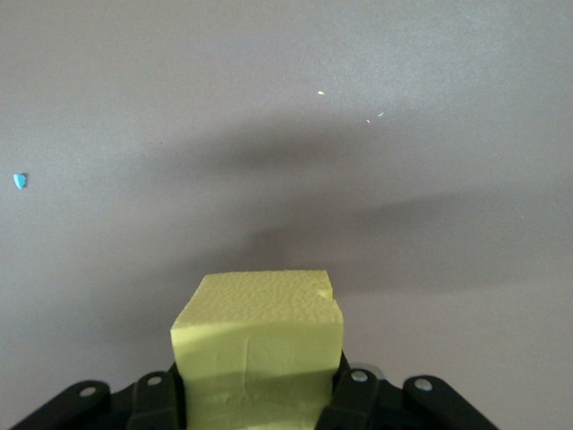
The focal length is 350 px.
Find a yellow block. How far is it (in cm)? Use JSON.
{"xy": [257, 335], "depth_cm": 11.3}
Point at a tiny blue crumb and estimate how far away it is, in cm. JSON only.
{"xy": [21, 178], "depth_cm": 27.4}
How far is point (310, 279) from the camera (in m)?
0.15
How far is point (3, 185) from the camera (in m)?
0.28
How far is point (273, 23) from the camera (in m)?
0.22
